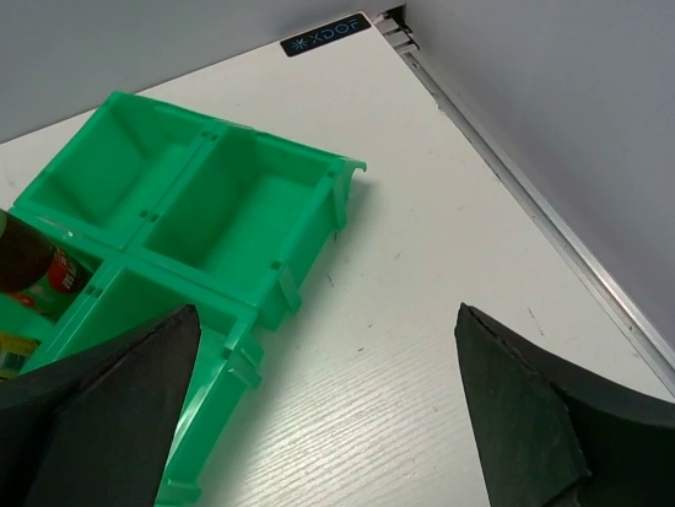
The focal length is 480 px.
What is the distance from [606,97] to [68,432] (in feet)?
1.361

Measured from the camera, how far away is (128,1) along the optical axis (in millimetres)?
497

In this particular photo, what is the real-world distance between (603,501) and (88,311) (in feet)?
1.157

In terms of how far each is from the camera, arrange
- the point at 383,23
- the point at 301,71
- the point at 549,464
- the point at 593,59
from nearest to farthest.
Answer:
1. the point at 549,464
2. the point at 593,59
3. the point at 301,71
4. the point at 383,23

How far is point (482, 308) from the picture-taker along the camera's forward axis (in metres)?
0.397

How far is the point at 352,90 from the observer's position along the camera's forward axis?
0.541 metres

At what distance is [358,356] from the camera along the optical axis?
0.387m

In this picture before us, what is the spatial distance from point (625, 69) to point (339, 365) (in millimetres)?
308

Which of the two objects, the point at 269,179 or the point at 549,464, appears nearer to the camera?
the point at 549,464

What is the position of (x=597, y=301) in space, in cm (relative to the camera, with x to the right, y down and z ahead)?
(21.4, 3.9, 38.9)

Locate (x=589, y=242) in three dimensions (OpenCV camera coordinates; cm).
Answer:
(23.7, -1.0, 44.5)

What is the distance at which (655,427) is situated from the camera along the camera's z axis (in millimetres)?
56

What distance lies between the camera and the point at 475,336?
128 mm

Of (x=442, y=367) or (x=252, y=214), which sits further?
(x=252, y=214)

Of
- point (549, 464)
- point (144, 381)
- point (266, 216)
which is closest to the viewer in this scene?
point (549, 464)

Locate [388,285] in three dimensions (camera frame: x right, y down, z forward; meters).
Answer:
(0.044, 0.028, 0.416)

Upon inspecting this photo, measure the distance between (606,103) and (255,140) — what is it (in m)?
0.301

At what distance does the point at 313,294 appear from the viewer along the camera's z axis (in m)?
0.419

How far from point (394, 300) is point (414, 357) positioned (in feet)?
0.173

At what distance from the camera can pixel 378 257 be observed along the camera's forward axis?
43.1 cm

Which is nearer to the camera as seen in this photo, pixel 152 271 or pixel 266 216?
pixel 152 271

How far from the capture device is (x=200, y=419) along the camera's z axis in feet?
1.008

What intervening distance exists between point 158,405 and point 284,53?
1.769ft
